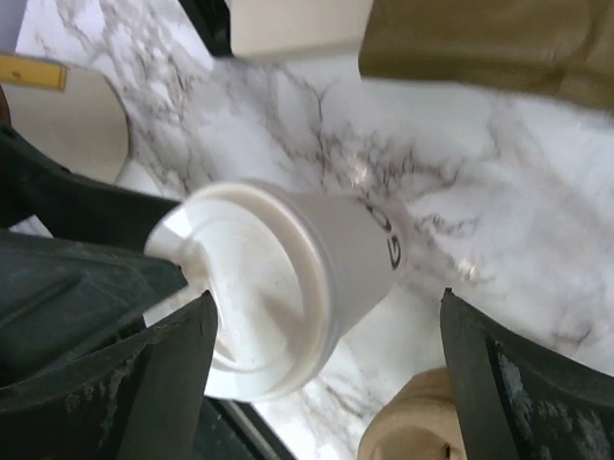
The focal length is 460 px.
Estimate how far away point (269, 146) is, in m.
0.297
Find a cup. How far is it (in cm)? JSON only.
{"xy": [292, 265], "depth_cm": 14.7}
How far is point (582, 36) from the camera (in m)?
0.159
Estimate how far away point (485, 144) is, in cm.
23.2
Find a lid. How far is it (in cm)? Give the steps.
Location: (231, 255)
Edge pixels: (162, 220), (300, 385)
Span in the image = √((300 − 162)² + (385 − 220)²) = 215 px
Actual span ≈ 8.2 cm
Distance from the camera = focal length × actual span ÷ span in the image = 460 × 8.2 ÷ 215 = 17.5 cm
